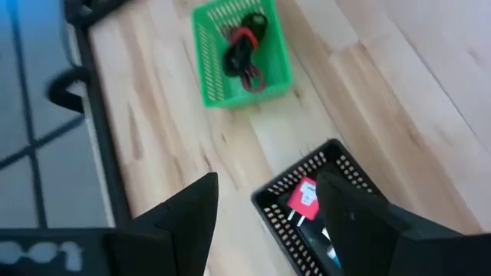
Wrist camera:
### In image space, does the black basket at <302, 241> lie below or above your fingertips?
below

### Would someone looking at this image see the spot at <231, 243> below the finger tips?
yes

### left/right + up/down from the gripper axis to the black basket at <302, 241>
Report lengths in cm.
right: 5.4 / down: 15.5

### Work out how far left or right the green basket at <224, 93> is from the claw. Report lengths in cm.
left: 4.4

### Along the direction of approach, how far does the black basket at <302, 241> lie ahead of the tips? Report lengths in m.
0.135

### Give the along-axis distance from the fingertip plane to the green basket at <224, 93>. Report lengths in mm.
263

